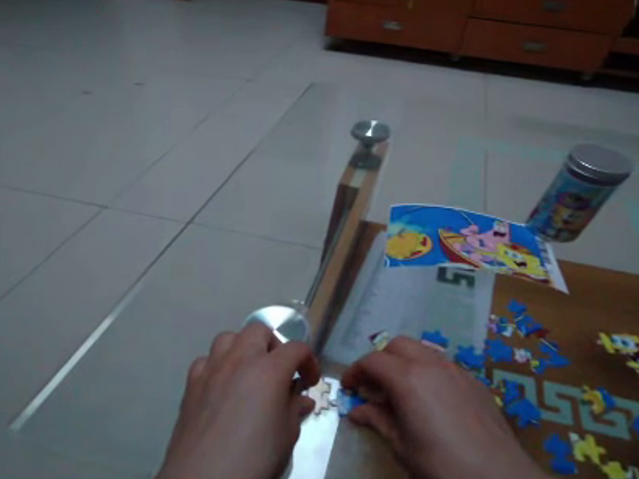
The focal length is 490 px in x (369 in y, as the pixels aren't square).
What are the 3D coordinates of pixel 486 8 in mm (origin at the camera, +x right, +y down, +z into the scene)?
(540, -967, 1365)

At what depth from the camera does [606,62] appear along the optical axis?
147.1 cm

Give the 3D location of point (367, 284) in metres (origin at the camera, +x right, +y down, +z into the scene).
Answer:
(0.078, 0.088, 0.824)

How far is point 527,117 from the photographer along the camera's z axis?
136.0 centimetres

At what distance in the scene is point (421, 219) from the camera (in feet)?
1.586

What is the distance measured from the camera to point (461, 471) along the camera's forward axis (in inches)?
10.64

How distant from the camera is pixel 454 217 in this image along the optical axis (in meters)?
0.487

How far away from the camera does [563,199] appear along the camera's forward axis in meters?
0.440

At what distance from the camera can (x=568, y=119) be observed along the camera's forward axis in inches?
53.26

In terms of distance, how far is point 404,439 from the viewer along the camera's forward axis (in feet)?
0.997

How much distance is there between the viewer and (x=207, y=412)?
296 mm
